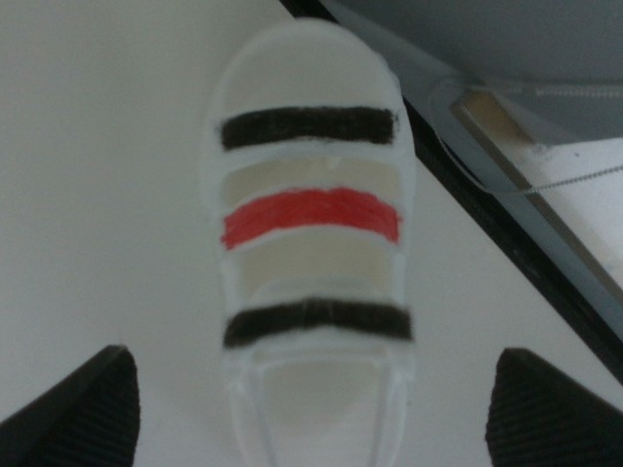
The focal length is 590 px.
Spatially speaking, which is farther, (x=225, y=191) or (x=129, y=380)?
(x=225, y=191)

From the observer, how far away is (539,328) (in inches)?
7.53

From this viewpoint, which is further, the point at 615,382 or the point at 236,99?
the point at 615,382

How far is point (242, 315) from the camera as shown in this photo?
0.18m

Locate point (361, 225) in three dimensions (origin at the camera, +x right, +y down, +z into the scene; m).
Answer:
(0.015, -0.003, 0.182)

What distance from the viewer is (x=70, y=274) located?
18.5 centimetres

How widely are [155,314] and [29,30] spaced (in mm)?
98

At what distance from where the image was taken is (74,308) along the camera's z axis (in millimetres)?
186

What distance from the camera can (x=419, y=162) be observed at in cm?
19.2

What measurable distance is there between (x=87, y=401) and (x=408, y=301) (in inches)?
4.76

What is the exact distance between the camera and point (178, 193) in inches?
7.33

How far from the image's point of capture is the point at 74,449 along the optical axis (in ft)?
0.28

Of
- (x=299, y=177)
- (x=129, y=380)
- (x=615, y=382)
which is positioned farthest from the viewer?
(x=615, y=382)

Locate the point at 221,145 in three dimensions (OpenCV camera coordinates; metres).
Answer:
(-0.028, -0.027, 0.180)

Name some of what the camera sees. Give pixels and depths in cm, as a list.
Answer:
- small white strapped shoe [310, 222]: 17.9 cm

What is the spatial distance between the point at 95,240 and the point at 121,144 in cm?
3.2

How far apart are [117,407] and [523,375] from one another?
0.235 ft

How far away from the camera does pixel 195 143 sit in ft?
0.61
